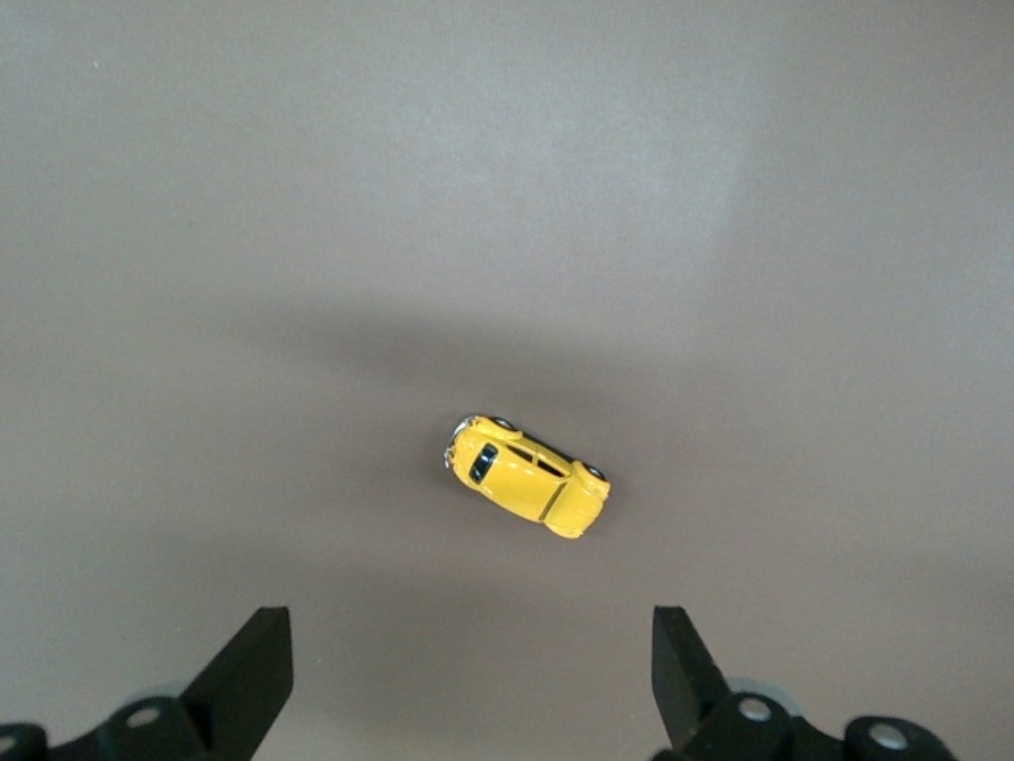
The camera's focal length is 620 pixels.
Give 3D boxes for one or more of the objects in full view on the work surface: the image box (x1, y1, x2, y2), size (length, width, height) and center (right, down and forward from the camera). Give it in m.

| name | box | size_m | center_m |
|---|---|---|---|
| yellow toy car | [444, 415, 610, 539] | [0.104, 0.046, 0.036] | [0.013, 0.058, 0.394] |

